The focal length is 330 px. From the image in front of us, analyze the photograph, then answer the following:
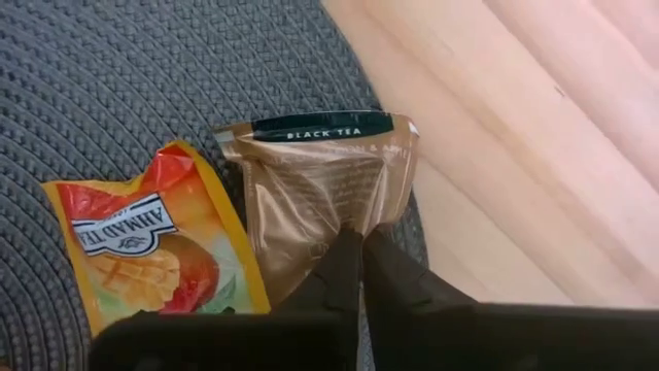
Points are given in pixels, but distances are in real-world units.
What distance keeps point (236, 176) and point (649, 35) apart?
0.496 ft

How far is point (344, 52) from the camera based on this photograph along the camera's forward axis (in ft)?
0.353

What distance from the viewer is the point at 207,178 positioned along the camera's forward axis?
9.7 cm

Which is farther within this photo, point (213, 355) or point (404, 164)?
point (404, 164)

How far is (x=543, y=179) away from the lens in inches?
4.66

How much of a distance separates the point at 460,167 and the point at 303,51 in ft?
0.216

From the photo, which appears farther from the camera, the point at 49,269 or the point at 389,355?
the point at 49,269

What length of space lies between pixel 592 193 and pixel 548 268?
32 millimetres

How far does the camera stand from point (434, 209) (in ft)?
0.381

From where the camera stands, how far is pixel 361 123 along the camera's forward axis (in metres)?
0.101

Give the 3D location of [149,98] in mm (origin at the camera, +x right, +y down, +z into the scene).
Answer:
(-55, -28, 104)

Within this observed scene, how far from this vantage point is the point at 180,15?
0.102 meters

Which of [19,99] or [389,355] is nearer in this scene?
[389,355]

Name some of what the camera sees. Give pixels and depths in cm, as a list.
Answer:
- orange tea sachet (154, 253): 10.0 cm
- bronze tea sachet (331, 180): 10.4 cm

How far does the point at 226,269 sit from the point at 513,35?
0.404 ft

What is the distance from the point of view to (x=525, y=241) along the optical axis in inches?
4.72

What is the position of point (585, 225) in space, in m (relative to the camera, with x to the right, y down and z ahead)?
(0.095, 0.014, 0.121)

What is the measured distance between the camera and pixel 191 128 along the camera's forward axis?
0.344ft
